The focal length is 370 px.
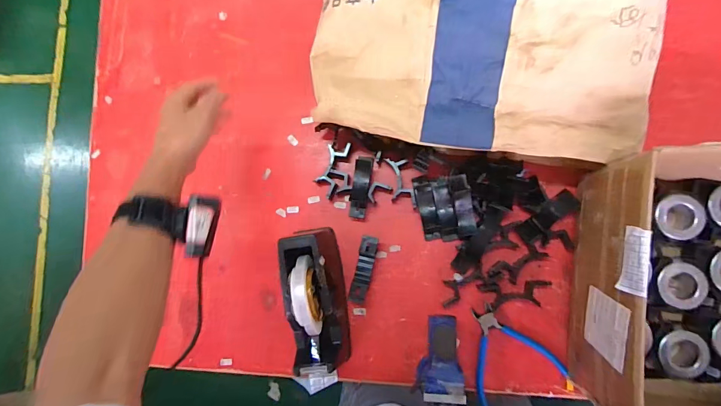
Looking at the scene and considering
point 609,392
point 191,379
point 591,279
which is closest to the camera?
point 609,392

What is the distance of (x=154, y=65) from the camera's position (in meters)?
0.682

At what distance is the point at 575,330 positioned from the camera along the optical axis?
508mm

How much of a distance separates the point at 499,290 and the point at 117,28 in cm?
82.2

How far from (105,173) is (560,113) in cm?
75.6

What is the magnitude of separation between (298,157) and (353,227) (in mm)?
155

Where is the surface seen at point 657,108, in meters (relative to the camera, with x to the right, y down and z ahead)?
(0.462, -0.148, 0.579)

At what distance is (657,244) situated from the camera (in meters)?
0.510

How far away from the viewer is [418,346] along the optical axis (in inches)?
22.70

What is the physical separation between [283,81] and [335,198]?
0.738 feet

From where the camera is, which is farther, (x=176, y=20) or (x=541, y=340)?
(x=176, y=20)

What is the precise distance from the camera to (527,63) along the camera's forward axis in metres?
0.471

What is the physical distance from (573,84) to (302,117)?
40.0cm

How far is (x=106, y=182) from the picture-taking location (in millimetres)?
681

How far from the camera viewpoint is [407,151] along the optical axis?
596mm

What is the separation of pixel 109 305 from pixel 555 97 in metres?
0.543

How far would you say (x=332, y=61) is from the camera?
21.53 inches

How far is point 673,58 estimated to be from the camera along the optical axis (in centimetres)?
57.7

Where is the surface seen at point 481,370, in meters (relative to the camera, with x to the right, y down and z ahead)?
(0.179, 0.248, 0.552)

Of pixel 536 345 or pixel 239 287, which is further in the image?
pixel 239 287

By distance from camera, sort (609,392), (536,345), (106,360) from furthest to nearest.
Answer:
(536,345) → (609,392) → (106,360)

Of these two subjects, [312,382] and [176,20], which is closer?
[312,382]

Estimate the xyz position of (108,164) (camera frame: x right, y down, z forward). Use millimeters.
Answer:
(-463, -70, 683)
